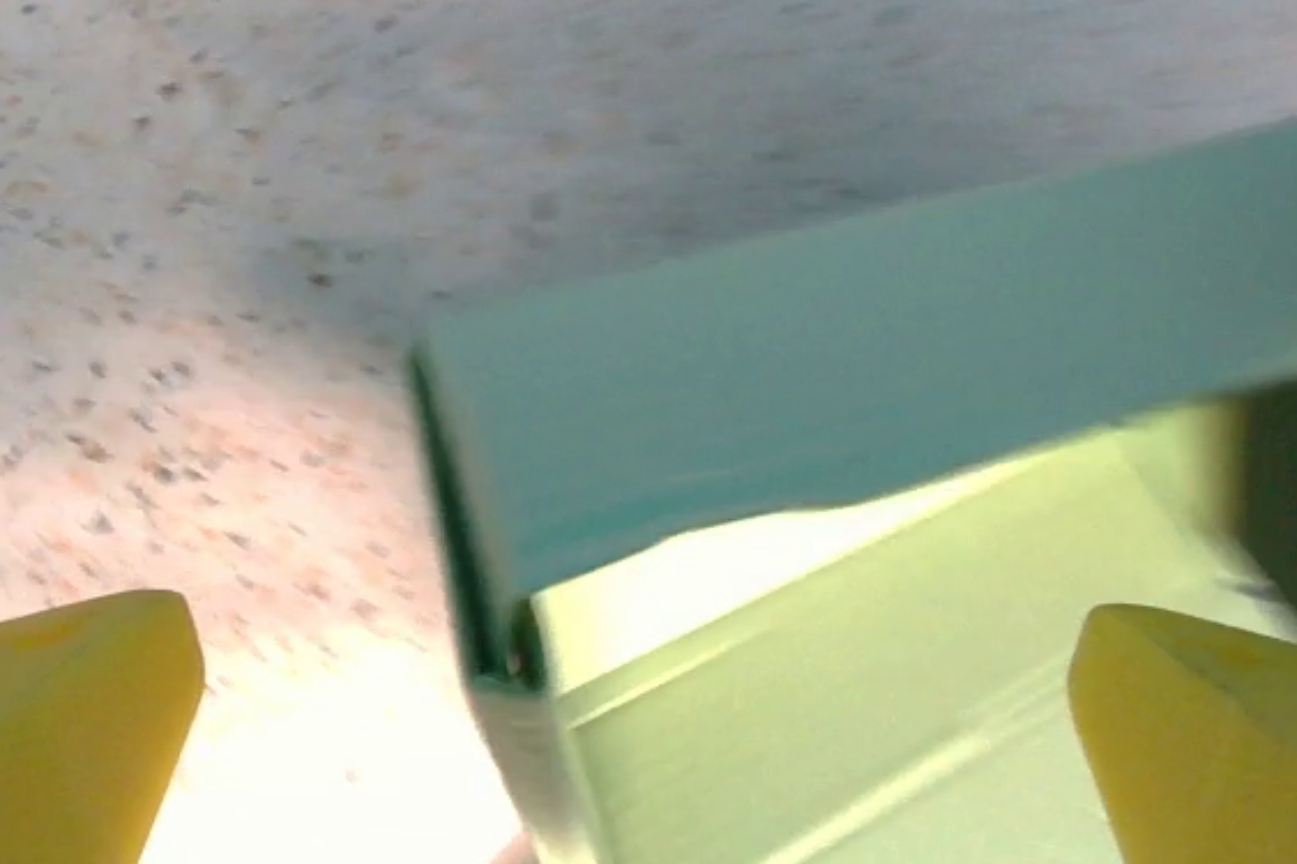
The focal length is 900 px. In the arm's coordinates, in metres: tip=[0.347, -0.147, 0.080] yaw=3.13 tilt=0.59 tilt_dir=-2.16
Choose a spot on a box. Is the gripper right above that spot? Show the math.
Box: at (676, 586)
Going straight down, the gripper lands at: (499, 507)
Gap right in the image ≈ 0.033 m
Gap up in the image ≈ -0.017 m
Image right, in the arm's axes = (cos(yaw), sin(yaw)) = (cos(3.13), sin(3.13)) = (-1.000, 0.012)
Image up, in the arm's axes = (-sin(yaw), cos(yaw)) = (-0.012, -1.000)
Move = gap right · image right + gap up · image up = 0.033 · (-1.000, 0.012) + (-0.017) · (-0.012, -1.000) = (-0.033, 0.017) m
New position = tip + move = (0.347, -0.147) + (-0.033, 0.017) = (0.314, -0.130) m
Distance to move = √((-0.033)² + 0.017²) = 0.037 m
Lined up (within 0.02 m)? 0.037 ≥ 0.02, so no
